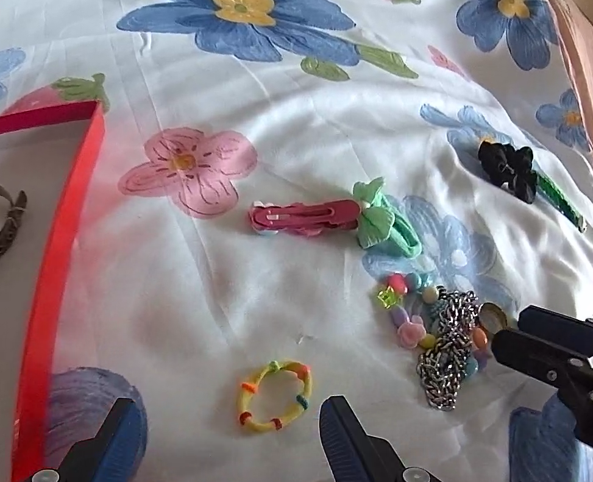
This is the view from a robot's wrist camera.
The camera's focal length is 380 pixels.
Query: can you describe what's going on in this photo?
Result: some hair accessories and jewelry are spread out on a white sheet with a blue and pink flower print. a box with a red rim sits at the left edge, partly out of view. dark gripper jaws reach in from the bottom, on either side of a small yellow band, and another dark gripper-like part pokes in from the right.
Query: When you look at this photo, can you tell me which of the two, the bedsheet at column 284, row 92 or the red tray at column 53, row 270, is positioned farther away from the camera that took it?
Result: The bedsheet.
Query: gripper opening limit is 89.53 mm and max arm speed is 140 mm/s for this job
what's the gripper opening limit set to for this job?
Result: the gripper opening limit is 89.53 mm.
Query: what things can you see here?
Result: a yellow band with colorful bits, a pink hair clip, a green hair tie with a bow, a colorful beaded bracelet, a silver chain, a black scrunchie-like piece with something shiny green by it, and part of a red-rimmed box with something dark in it, all on a floral sheet.
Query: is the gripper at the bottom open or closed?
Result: it's open
